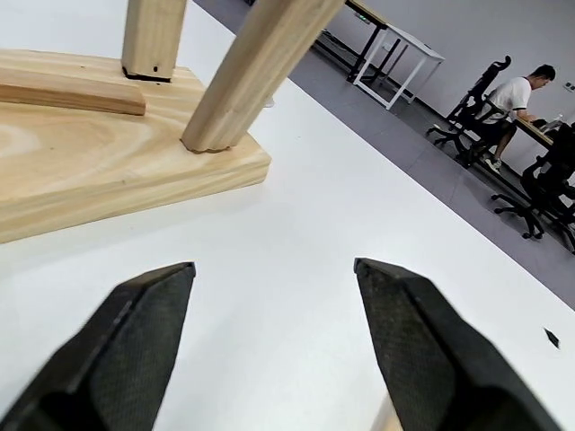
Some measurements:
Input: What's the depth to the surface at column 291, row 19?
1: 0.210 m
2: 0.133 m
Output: 2
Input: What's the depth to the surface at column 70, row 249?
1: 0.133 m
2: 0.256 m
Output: 1
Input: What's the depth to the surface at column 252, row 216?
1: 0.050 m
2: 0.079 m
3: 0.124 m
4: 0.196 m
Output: 4
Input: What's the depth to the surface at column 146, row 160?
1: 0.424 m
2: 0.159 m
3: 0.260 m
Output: 2
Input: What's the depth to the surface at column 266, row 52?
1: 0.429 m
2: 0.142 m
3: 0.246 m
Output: 2
